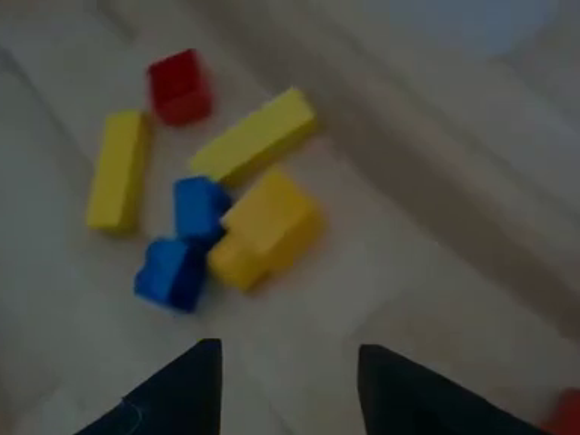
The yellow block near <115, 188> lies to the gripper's left.
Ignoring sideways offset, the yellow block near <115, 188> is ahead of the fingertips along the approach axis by 0.190 m.
